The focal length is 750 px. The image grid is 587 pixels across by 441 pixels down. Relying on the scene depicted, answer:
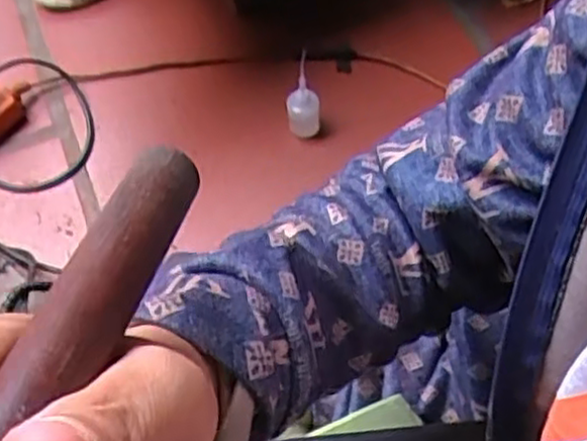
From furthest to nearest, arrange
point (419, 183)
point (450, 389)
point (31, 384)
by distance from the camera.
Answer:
point (450, 389), point (419, 183), point (31, 384)

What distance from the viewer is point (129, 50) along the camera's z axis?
997 mm

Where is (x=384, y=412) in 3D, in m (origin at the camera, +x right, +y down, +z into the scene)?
(0.056, 0.118, 0.461)

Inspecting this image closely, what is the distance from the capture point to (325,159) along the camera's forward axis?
86.3 centimetres

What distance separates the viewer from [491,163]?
296 millimetres

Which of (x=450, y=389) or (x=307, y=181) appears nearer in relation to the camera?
(x=450, y=389)

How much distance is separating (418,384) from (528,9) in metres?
0.583

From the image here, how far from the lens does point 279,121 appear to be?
871 mm

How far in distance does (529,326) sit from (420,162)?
8.5cm

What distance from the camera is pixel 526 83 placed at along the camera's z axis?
29.3 cm

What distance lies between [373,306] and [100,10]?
2.349 feet

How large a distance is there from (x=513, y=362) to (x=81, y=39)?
2.557 ft

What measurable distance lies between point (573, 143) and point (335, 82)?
0.603 metres

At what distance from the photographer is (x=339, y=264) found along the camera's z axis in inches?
12.14

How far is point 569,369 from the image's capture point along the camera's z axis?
29.1 cm

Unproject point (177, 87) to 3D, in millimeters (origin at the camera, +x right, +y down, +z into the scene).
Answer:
(-130, -149, 839)

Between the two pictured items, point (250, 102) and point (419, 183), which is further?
point (250, 102)

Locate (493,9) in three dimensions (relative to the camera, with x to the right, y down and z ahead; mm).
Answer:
(241, -254, 893)

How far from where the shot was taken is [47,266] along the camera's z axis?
2.497ft

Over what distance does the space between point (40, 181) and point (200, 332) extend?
0.662 m

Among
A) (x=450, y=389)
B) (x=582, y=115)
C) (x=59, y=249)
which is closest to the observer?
(x=582, y=115)

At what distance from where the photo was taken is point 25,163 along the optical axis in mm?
826
